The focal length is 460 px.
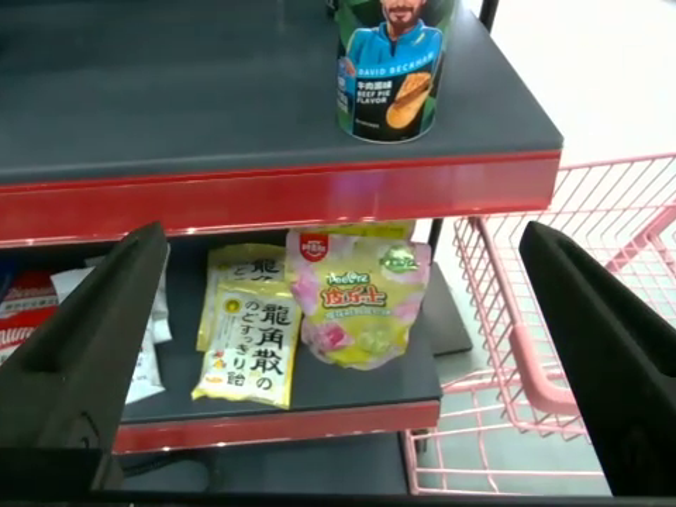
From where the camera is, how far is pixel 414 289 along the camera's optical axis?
1.856 ft

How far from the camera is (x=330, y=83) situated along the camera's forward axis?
0.350m

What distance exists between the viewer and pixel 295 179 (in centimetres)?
28.5

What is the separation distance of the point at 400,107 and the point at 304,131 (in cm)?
6.5

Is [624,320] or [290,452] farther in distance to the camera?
[290,452]

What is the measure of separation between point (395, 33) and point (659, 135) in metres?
2.115

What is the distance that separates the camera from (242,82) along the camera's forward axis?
1.149 feet

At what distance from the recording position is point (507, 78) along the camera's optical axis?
360mm

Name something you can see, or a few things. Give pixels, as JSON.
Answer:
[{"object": "pink wire cart", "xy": [538, 378]}]

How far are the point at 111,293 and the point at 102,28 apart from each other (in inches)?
17.02

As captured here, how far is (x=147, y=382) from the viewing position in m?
0.617

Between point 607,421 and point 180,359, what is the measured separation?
64.7 centimetres

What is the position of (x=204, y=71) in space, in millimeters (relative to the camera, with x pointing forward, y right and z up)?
(365, -108, 148)

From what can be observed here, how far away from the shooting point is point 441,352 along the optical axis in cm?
124.8

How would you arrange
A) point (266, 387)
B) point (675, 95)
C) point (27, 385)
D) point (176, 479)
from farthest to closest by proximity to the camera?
point (675, 95)
point (176, 479)
point (266, 387)
point (27, 385)

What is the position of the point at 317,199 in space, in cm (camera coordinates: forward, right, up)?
(29.3, -1.3, 3.4)

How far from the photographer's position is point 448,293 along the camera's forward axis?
1344mm

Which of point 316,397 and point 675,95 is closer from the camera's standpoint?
point 316,397
